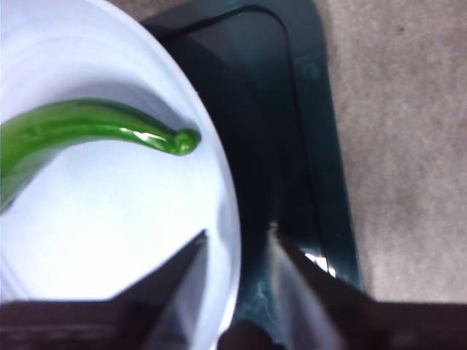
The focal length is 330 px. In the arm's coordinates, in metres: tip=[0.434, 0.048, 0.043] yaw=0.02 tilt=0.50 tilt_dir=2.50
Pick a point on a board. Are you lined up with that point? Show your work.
Board: pixel (299, 146)
Spot straight below the gripper: (241, 252)
Offset right in the image: about 0.016 m
Offset up in the image: about 0.040 m
Image right, in the arm's axes = (cos(yaw), sin(yaw)) = (cos(0.02), sin(0.02)) = (1.000, 0.020)
Image up, in the arm's axes = (-sin(yaw), cos(yaw)) = (-0.020, 1.000)
Move = offset right * image right + offset up * image up = 0.016 * (1.000, 0.020) + 0.040 * (-0.020, 1.000) = (0.015, 0.040) m
Target = tip + move = (0.434, 0.048) + (0.015, 0.040) = (0.449, 0.088) m
Distance to move = sqrt(0.015^2 + 0.040^2) = 0.043 m
Lined up (within 0.02 m)? 0.043 >= 0.02, so no
